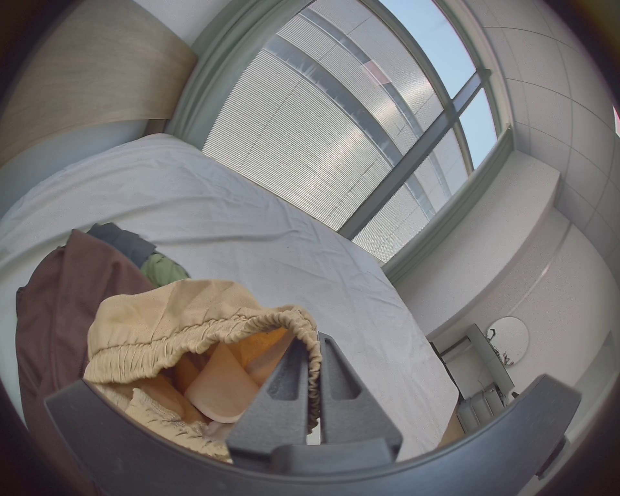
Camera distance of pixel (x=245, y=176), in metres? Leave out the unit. 1.076
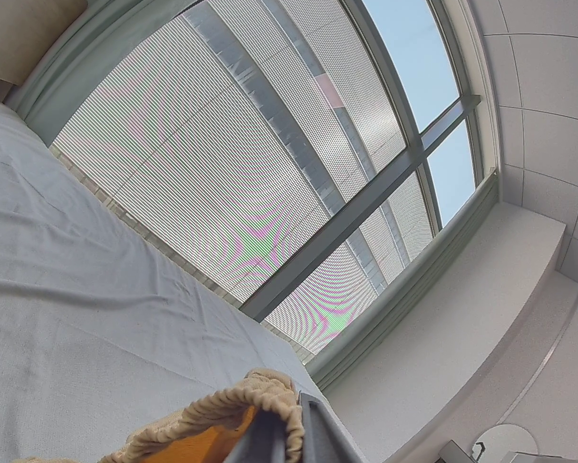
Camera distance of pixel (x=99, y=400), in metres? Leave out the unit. 0.251
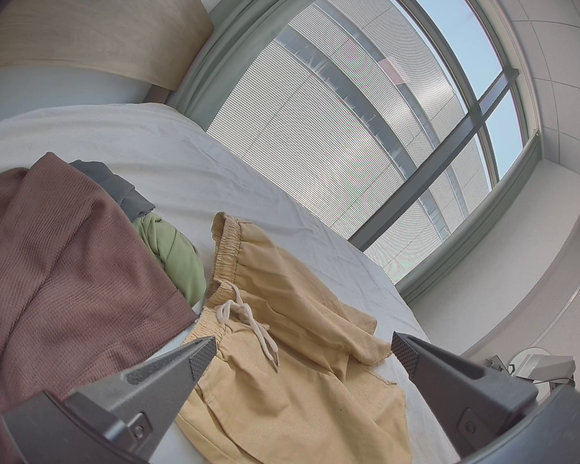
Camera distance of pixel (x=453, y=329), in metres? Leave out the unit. 1.284
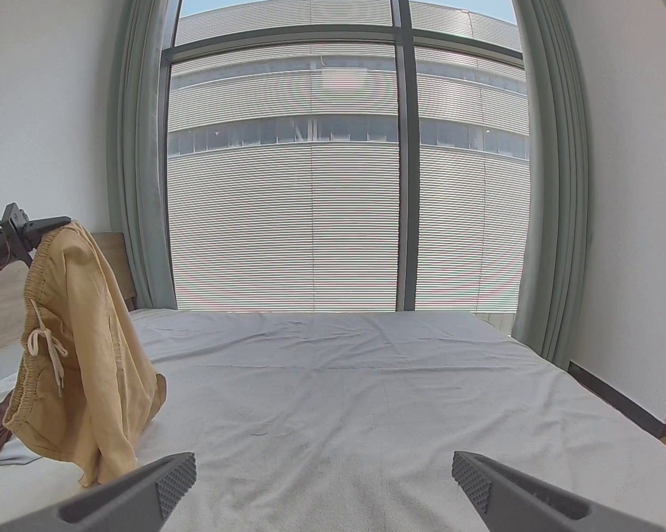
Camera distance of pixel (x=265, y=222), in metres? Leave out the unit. 1.568
